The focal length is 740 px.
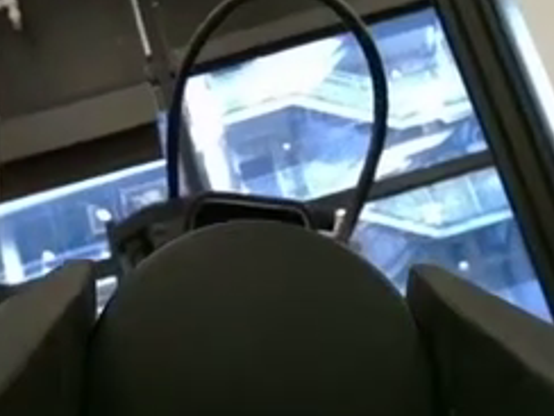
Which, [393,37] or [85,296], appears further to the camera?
[393,37]

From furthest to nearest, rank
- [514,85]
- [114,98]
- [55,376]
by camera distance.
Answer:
[114,98]
[514,85]
[55,376]

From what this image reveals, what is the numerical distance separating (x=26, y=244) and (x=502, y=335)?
11.273ft

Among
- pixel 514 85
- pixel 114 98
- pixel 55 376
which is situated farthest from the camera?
pixel 114 98

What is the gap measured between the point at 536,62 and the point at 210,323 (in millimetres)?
3252

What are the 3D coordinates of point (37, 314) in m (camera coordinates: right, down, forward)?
(-0.028, 0.012, 0.083)

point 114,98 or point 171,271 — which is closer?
point 171,271

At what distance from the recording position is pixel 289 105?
354.0 cm

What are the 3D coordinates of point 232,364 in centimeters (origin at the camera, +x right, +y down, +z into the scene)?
(-0.6, 2.0, 9.4)

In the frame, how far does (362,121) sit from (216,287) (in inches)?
137.83

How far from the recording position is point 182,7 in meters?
3.440

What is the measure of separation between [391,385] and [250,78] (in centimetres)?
351.2

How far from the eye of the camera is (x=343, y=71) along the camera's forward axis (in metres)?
3.574

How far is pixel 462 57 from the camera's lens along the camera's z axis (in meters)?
0.662

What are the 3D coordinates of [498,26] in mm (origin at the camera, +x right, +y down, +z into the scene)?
(194, -163, 678)

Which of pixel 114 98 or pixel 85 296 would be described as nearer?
pixel 85 296

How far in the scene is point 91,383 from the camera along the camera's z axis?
0.094m

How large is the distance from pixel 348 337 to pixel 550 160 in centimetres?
59.8

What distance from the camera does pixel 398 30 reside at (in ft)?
11.754

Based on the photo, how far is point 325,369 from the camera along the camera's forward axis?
95mm

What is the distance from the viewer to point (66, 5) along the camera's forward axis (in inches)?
134.06

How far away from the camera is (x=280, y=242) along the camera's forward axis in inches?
3.87

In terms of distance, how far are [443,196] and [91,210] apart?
1.630 meters
